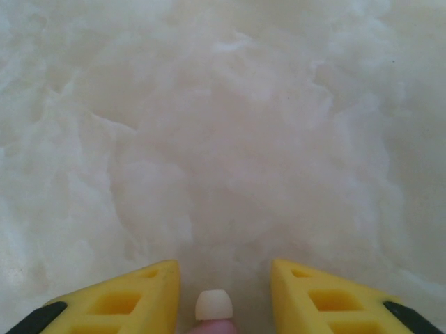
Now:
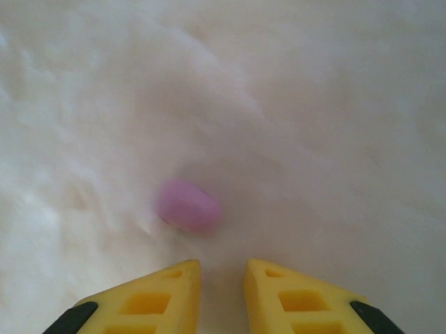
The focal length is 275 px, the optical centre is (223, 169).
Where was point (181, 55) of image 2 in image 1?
out of view
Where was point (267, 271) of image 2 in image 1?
on the gripper
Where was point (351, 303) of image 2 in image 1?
on the gripper
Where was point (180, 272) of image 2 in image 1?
on the gripper
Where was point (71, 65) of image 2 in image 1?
out of view
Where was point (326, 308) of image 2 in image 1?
on the gripper
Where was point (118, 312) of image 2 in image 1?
on the gripper
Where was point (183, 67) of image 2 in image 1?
out of view
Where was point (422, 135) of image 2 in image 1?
out of view
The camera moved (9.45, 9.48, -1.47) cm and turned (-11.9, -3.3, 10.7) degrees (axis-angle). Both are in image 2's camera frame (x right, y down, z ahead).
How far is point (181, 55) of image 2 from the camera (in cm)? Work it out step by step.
In image 1: out of view, so can't triangulate
Depth by eye ≈ 10.3 cm
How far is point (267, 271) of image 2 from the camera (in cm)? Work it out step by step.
In image 1: it moves with the camera, so can't triangulate
Depth by eye ≈ 8.1 cm
